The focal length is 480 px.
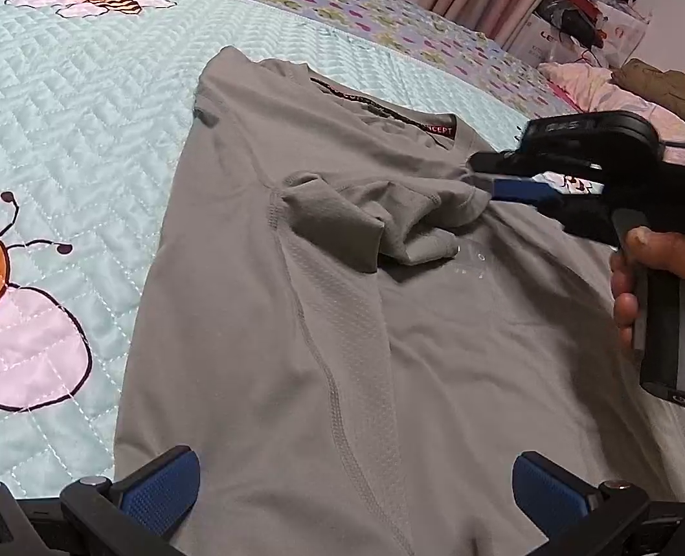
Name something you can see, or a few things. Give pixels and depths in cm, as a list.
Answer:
- grey T-shirt (351, 295): 21.4 cm

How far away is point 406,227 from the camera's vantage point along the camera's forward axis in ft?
0.827

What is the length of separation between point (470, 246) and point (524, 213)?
0.353ft

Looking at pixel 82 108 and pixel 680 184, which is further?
pixel 82 108

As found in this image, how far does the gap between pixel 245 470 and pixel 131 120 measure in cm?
21.1

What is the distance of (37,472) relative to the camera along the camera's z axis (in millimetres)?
111

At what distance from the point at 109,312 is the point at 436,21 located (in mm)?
1230

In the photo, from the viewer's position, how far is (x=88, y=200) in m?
0.195

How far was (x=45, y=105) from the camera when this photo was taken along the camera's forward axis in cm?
23.2

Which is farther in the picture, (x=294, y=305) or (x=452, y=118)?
(x=452, y=118)

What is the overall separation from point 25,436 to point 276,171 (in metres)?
0.184

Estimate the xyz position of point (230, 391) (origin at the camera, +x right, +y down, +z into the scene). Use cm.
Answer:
(-3.8, 3.7, 15.6)

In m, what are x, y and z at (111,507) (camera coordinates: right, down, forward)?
(-0.045, 0.043, 0.078)

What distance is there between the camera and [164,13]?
407mm

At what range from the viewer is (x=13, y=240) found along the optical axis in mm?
162

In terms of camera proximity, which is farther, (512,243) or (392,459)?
(512,243)

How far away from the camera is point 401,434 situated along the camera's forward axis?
0.569ft

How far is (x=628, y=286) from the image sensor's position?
22.7 centimetres
